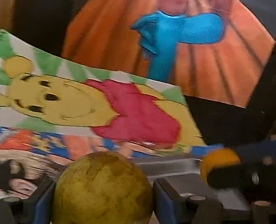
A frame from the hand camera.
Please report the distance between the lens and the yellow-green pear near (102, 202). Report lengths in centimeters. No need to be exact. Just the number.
12
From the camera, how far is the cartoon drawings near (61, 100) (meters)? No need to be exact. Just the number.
0.44
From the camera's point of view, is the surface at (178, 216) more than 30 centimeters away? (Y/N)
N
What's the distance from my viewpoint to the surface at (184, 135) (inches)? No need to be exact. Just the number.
18
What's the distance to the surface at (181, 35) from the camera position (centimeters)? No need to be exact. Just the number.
77
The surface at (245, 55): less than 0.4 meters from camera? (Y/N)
N
